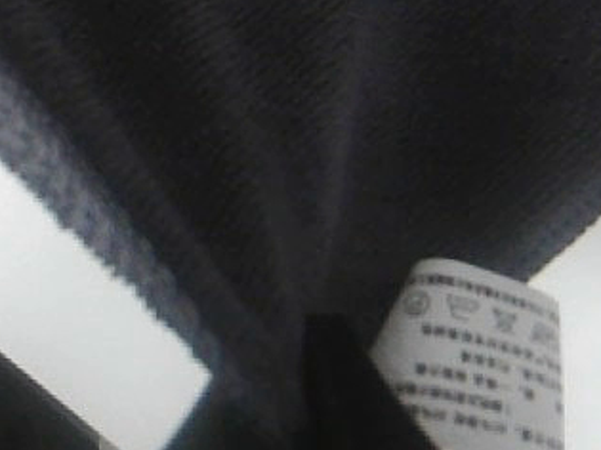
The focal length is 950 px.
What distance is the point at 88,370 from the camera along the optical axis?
0.248 meters

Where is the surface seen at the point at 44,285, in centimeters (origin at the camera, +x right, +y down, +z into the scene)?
(-6.4, 1.5, 23.9)

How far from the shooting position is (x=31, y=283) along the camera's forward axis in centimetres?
24.2

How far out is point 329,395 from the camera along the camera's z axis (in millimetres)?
98

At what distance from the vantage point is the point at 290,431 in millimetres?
98

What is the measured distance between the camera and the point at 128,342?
23.7 centimetres

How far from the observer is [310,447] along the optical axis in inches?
3.89

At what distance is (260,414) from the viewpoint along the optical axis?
0.094m

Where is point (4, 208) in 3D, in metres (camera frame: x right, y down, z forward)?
(-0.072, -0.004, 0.232)

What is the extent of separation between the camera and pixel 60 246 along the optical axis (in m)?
0.231

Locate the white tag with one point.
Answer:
[479,361]
